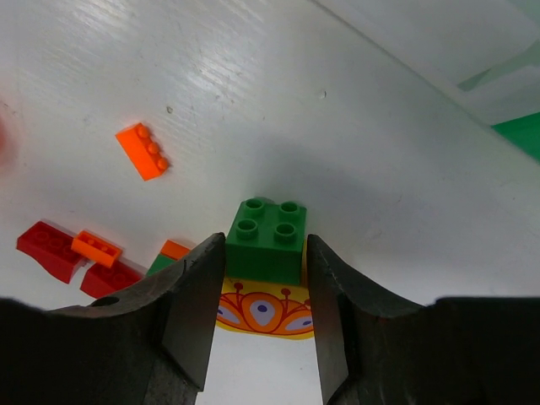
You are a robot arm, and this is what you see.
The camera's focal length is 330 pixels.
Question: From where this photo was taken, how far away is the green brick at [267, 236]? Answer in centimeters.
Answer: 13.7 centimeters

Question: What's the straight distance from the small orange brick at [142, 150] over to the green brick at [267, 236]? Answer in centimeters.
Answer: 6.6 centimeters

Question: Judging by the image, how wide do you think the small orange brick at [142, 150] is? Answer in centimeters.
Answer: 1.4 centimeters

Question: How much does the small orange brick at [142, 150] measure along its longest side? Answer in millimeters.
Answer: 24 millimeters

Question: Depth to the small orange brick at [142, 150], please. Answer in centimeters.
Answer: 14.4 centimeters

